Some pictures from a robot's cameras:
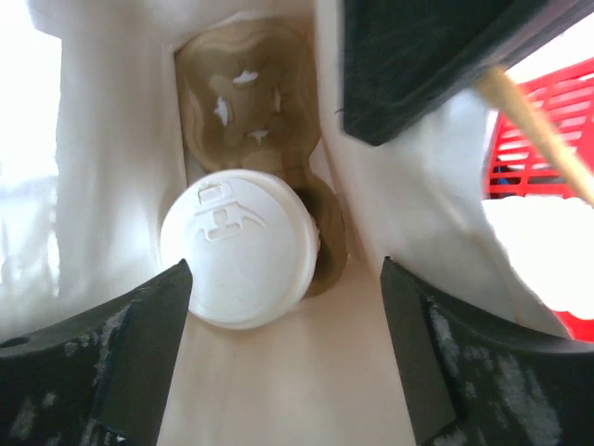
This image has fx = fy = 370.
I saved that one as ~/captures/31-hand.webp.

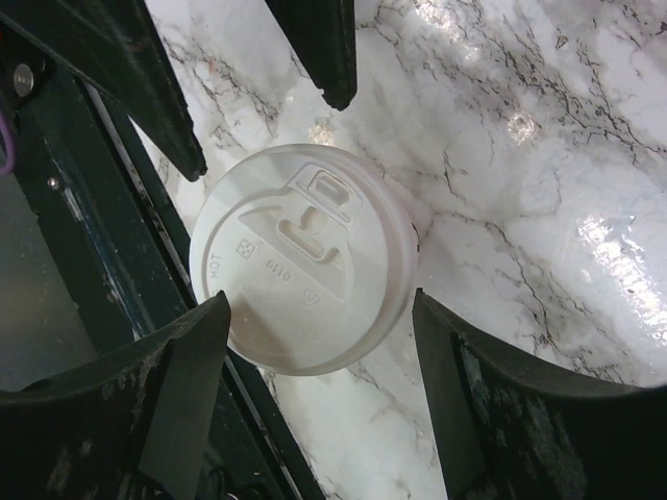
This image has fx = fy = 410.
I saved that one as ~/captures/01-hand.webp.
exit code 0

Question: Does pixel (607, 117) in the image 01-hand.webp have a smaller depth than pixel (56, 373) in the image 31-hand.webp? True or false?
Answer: False.

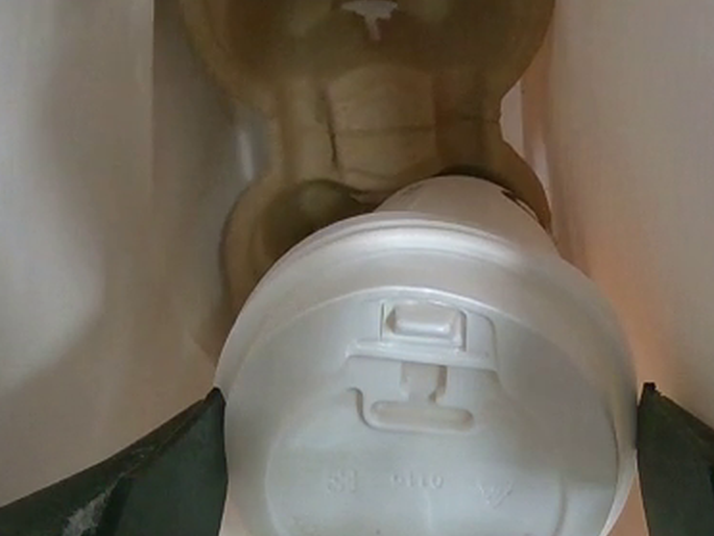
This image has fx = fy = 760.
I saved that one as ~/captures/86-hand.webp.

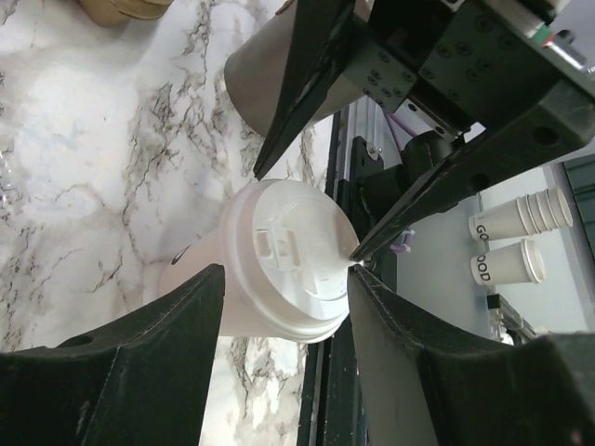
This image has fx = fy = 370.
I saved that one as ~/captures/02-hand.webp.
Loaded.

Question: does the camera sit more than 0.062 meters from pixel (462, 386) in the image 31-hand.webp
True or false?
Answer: True.

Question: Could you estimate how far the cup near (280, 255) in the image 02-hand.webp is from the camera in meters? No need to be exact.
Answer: ~0.18 meters.

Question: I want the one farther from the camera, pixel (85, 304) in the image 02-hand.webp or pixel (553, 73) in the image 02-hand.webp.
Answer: Pixel (85, 304) in the image 02-hand.webp.

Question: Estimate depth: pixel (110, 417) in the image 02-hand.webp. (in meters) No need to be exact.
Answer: ~0.06 meters.

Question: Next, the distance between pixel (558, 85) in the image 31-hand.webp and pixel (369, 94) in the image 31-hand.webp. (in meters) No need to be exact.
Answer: ~0.41 meters.

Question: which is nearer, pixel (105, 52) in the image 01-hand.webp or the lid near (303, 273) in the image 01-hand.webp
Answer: Pixel (105, 52) in the image 01-hand.webp.

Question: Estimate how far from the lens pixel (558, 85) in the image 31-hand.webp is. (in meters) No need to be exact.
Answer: ~0.38 meters.

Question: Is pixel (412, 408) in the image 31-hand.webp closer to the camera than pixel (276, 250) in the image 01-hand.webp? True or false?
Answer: True.

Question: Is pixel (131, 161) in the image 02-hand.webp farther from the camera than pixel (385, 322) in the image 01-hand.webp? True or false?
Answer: True.

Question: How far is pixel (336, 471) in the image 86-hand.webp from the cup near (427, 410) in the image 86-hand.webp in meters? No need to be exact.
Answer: ~0.02 meters.

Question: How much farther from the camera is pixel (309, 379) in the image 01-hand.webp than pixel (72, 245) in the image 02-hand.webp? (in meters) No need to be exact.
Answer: 0.07 meters.

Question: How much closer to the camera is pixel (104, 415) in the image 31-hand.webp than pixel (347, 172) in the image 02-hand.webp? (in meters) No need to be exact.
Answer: 0.41 meters.

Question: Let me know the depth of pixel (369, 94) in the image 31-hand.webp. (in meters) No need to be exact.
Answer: ~0.08 meters.

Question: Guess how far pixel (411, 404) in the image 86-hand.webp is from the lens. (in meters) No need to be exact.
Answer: ~0.14 meters.

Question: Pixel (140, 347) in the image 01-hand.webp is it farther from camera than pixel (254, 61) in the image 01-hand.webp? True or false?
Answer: False.

